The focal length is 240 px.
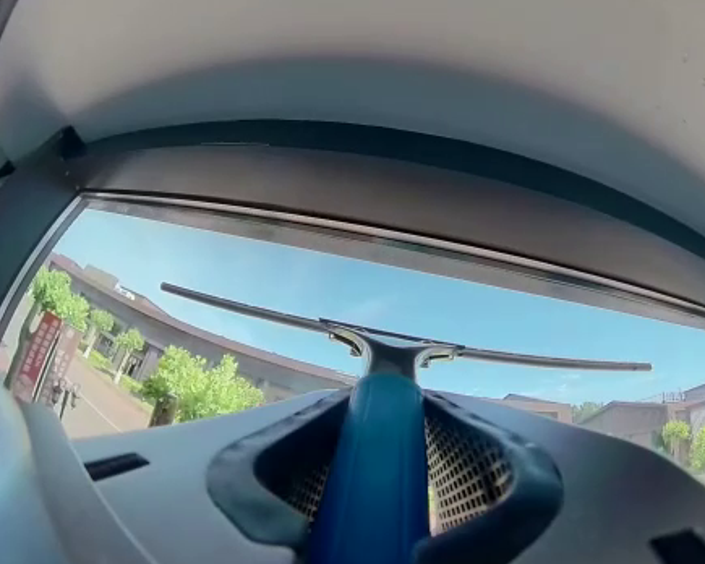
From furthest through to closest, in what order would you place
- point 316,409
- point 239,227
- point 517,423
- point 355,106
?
point 239,227
point 355,106
point 316,409
point 517,423

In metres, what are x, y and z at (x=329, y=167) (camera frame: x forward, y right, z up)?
(0.219, -0.024, 0.108)

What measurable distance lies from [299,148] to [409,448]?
25.0cm

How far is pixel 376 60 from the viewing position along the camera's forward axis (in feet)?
0.480

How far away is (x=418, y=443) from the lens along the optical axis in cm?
7.5

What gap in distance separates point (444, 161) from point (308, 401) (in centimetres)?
21.0

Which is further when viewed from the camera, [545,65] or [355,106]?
[355,106]

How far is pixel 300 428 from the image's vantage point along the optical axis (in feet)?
0.234

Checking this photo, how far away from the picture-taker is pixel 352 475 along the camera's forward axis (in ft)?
0.220

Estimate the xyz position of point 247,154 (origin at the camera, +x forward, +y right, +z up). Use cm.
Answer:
(23.6, -11.5, 13.3)

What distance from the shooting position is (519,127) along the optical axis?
0.491 ft

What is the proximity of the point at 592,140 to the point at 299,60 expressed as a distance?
25.9cm

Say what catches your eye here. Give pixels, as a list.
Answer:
- squeegee [381, 339]

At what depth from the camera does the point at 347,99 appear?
182 mm

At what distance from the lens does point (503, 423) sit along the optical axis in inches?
2.43

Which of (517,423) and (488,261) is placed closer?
(517,423)

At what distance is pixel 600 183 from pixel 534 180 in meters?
0.077

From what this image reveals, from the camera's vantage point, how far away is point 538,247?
0.188 m
